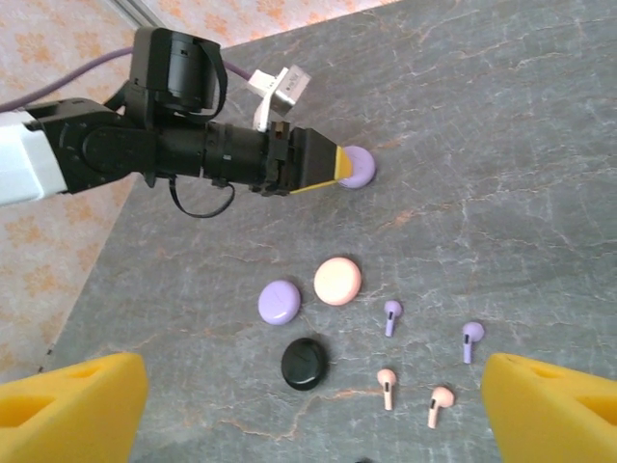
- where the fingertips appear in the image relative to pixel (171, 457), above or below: above
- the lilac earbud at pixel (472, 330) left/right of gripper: right
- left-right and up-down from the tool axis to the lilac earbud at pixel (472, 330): 130 mm right / 135 mm down
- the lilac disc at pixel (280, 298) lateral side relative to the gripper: left
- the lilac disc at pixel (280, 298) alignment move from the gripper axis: 35 mm left / 171 mm down
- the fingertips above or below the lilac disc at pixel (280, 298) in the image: below
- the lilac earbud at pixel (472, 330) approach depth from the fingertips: 169 mm
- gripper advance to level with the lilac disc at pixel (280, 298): 261 mm
